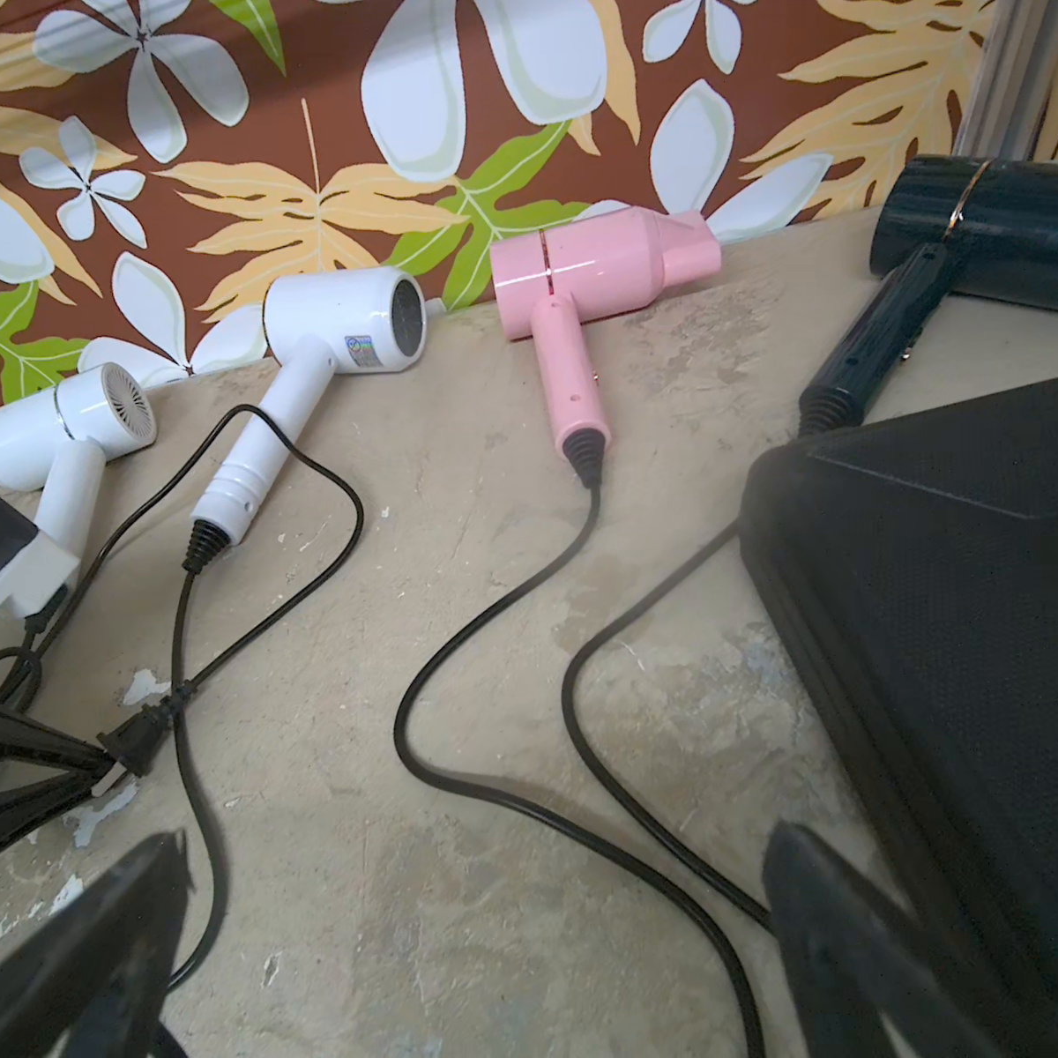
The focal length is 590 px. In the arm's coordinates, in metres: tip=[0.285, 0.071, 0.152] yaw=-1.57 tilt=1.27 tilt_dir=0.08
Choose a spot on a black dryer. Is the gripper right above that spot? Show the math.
Black dryer: pixel (1041, 230)
Going straight down, the gripper lands at: (589, 1026)
Error right in the image ≈ 0.286 m
Error up in the image ≈ 0.297 m
Image right, in the arm's axes = (cos(yaw), sin(yaw)) = (cos(-1.57), sin(-1.57)) = (0.001, -1.000)
Image up, in the arm's axes = (-sin(yaw), cos(yaw)) = (1.000, 0.001)
Move = error right · image right + error up · image up = 0.286 · (0.001, -1.000) + 0.297 · (1.000, 0.001) = (0.297, -0.286) m
Goal = tip + move = (0.285, 0.071) + (0.297, -0.286) = (0.582, -0.215) m
Distance to move = √(0.297² + (-0.286)²) = 0.412 m
Lined up (within 0.02 m)? 0.412 ≥ 0.02, so no
